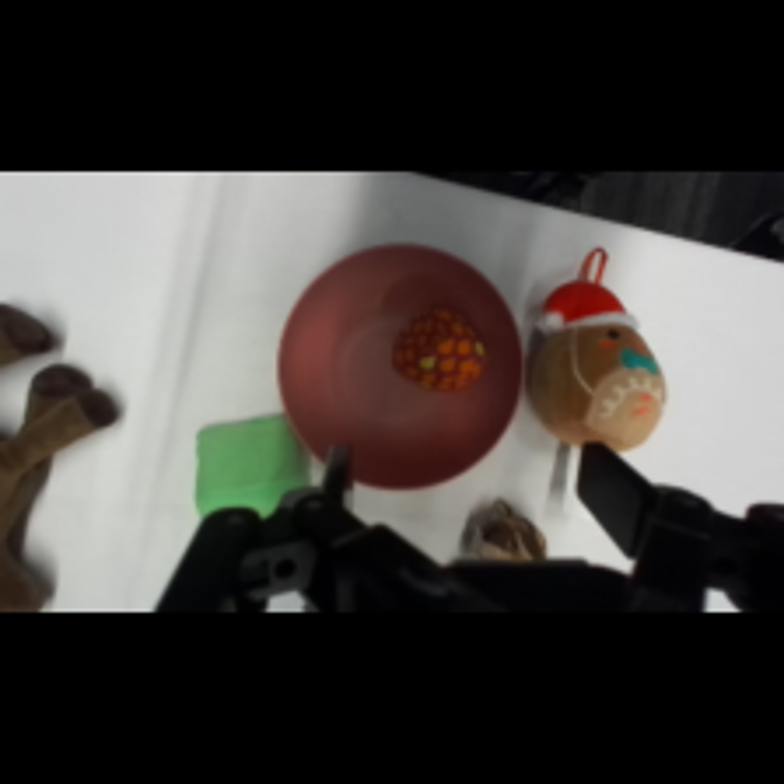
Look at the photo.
<question>To carry something from the Santa-hatted ornament over to the red ball, which direction in the camera image does the arm travel, right or left?
[1] right [2] left</question>
<answer>[2]</answer>
<question>If the red ball were moved slightly leftward in the frame, would it get farther from the Santa-hatted ornament in the image?
[1] yes [2] no</question>
<answer>[1]</answer>
<question>If the robot was trying to centre the green block @ x=250, y=463, did its aim overshoot to the right?
[1] yes [2] no</question>
<answer>[1]</answer>
<question>Which would use up less space in a suitcase: the red ball or the pink bowl @ x=400, y=369?
[1] the pink bowl [2] the red ball</question>
<answer>[2]</answer>
